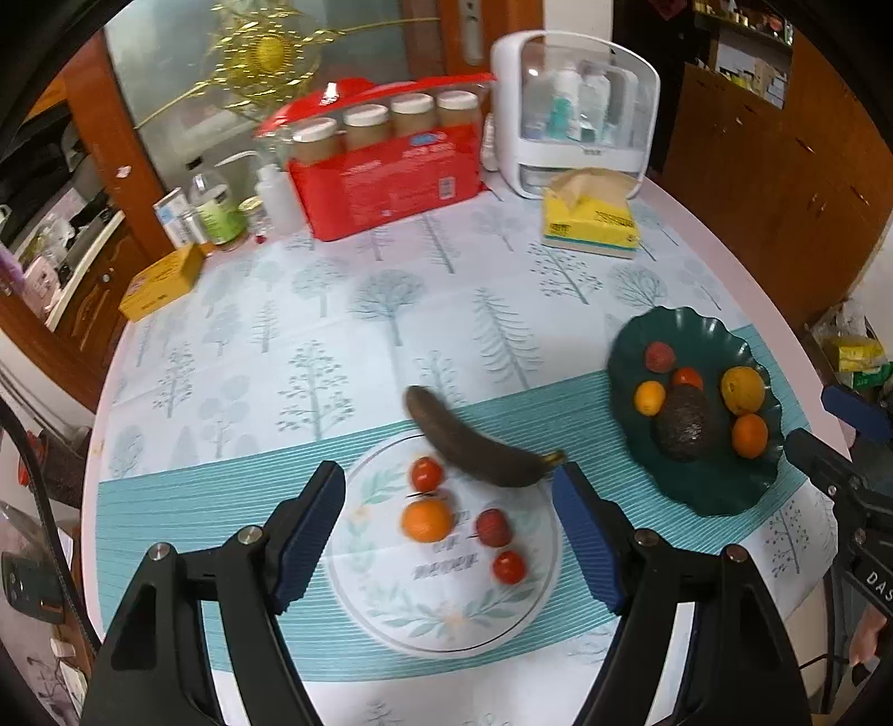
To look directly at the yellow box near (x=587, y=215), should a person sharing the camera's viewpoint turn right or left? right
On a crowded shelf, which would be easier to squeeze into a gap, the orange near (x=426, y=520) or the yellow box near (x=587, y=215)? the orange
